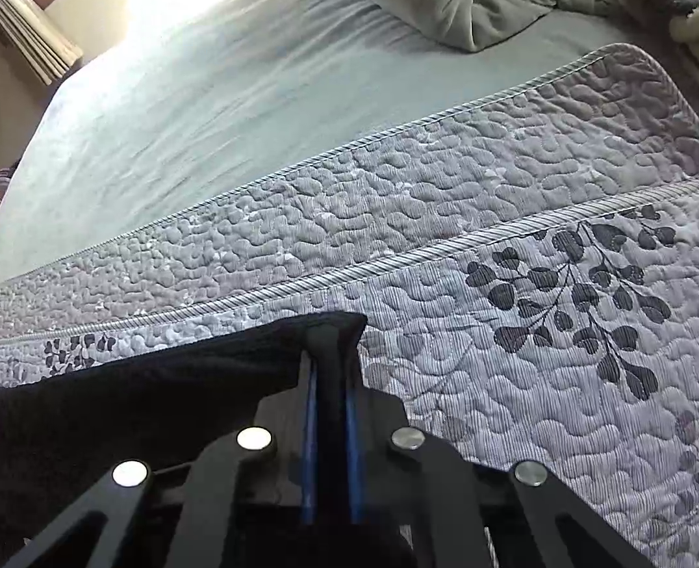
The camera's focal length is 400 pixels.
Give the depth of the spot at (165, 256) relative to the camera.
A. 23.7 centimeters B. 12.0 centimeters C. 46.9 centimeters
C.
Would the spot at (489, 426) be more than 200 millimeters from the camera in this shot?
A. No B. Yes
B.
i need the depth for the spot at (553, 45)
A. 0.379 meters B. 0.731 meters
A.
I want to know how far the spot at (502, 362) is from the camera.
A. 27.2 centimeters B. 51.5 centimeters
A.
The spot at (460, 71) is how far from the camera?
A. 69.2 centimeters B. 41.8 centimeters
B.
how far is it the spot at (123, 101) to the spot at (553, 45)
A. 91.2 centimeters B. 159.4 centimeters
A.
